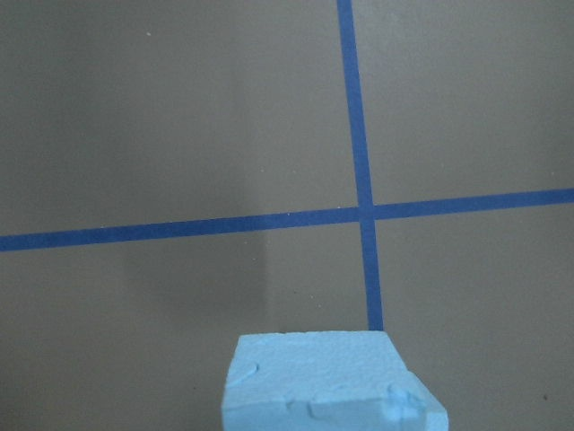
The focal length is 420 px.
how far past the scuffed blue block near (327, 385) is the spot at (96, 249), depth-wise
No need to be exact.
Answer: 123 mm
Which object, the spot at (337, 371) or the spot at (336, 48), has more distance to the camera?
Answer: The spot at (336, 48)
Work out how far the spot at (235, 184) is from the camera's viewpoint. No need to be exact.
Answer: 270 mm
For this image, determine the depth of the spot at (422, 277). No need to be exact.
Answer: 275 mm
For this image, determine the depth of the spot at (121, 285). No need to be exact.
Answer: 265 mm
How far from the camera would you say the spot at (319, 175) is? No need to be exact.
Answer: 272 mm
